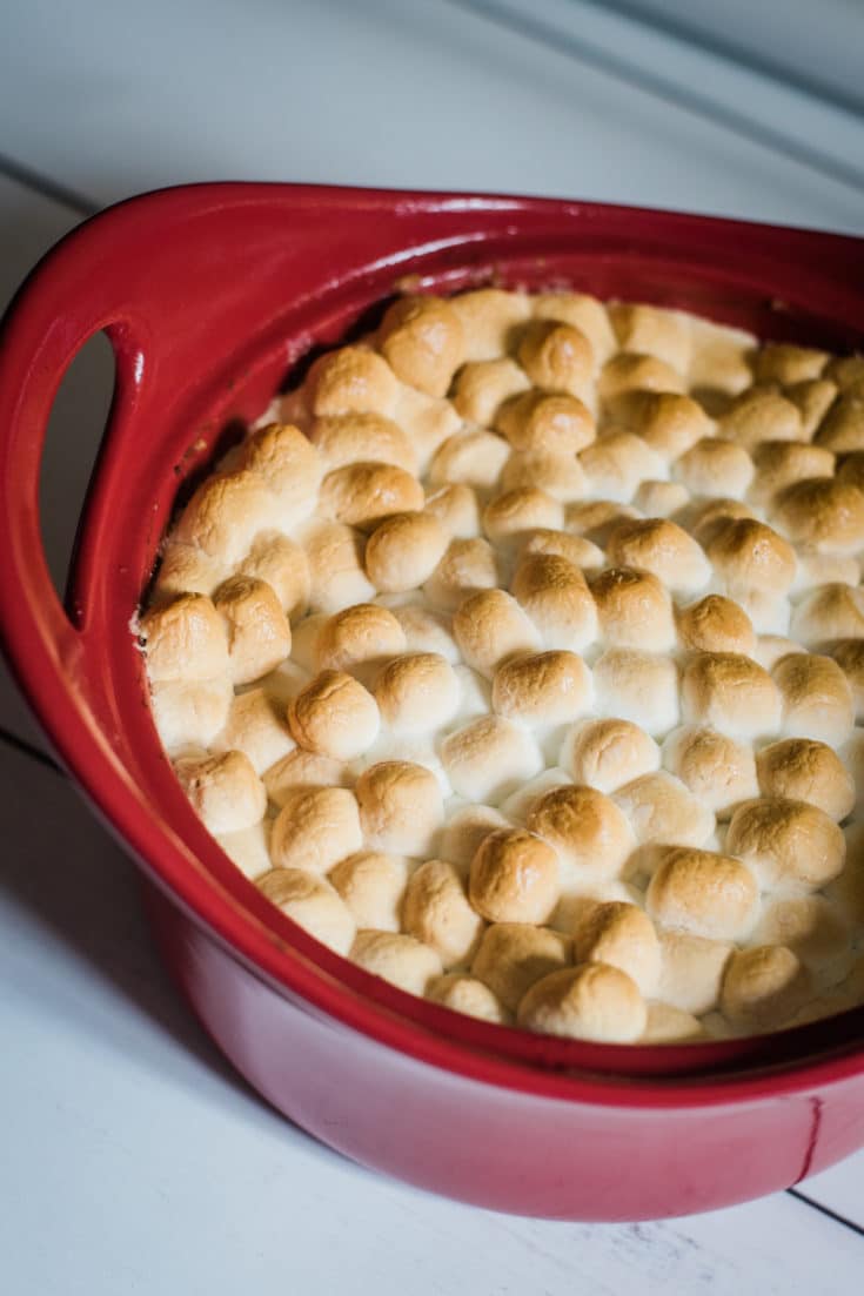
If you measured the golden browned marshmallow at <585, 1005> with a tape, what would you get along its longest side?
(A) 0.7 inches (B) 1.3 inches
A
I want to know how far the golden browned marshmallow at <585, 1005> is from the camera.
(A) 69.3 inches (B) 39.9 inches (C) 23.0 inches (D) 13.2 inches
D
